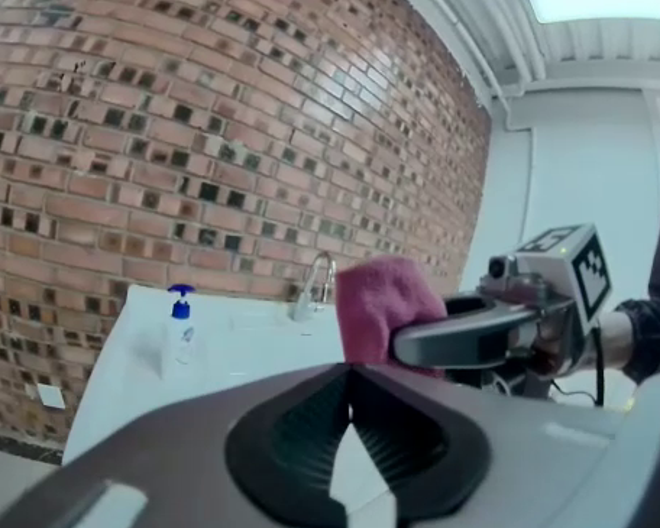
Prompt: How far does the point at (365, 91) lie from the point of view of this shot (mm)? Just the number.
Response: 727

Prompt: Guess how far the point at (484, 177) is from the lens. (Unit: mm) Just the number.
Response: 1468

Prompt: Estimate how far from the lens the point at (408, 265) is. (Unit: mm) Just the number.
Response: 151

Prompt: Measure the straight-line distance from the point at (245, 207) to the point at (162, 311). (Unit: mm) Just the number.
Response: 361

Prompt: Depth estimate for the point at (508, 101), please. (Unit: mm) Just the number.
Response: 1302

Prompt: What is the distance between the camera and the point at (245, 207) (mm)? Just the number.
Response: 611

Prompt: Is the point at (162, 311) nearer to the point the photo was taken from than the point at (294, 96)?
Response: yes

